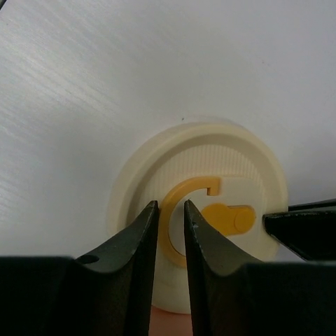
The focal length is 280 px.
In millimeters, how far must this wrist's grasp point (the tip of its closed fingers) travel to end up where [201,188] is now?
21

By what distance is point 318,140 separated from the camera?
8.05 inches

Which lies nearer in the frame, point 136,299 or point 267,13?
point 136,299

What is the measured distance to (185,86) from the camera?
0.523 feet

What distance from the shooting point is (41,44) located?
13.0cm

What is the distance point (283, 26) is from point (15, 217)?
19.6cm

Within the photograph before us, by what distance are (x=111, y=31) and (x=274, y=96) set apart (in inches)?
4.41

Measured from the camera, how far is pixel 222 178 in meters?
0.16

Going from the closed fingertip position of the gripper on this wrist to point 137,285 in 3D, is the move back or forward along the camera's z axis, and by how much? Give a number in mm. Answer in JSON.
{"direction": "back", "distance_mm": 81}

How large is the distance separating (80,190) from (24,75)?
0.06 meters

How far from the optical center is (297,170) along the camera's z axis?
201 mm

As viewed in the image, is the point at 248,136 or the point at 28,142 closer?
the point at 28,142

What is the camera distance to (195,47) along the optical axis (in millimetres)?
159

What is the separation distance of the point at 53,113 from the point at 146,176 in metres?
0.06

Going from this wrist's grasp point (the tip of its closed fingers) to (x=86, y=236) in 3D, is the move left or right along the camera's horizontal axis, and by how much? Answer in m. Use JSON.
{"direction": "left", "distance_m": 0.046}

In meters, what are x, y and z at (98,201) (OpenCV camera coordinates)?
(-0.038, 0.018, 0.151)

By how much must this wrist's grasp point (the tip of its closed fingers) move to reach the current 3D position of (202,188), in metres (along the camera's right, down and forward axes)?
(0.018, -0.010, 0.004)

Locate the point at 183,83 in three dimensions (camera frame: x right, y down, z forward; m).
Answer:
(0.009, -0.049, 0.159)

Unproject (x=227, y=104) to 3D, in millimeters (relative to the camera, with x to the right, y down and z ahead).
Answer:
(38, -40, 171)

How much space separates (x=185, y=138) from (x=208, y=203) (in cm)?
3.9

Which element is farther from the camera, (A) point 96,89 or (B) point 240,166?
(B) point 240,166

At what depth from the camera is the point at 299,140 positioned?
197mm

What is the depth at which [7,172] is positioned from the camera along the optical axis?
0.13 metres

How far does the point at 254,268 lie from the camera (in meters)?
0.03

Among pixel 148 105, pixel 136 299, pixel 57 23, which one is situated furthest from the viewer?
pixel 148 105

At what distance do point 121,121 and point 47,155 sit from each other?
41 millimetres

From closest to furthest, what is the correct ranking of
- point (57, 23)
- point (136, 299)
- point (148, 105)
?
1. point (136, 299)
2. point (57, 23)
3. point (148, 105)
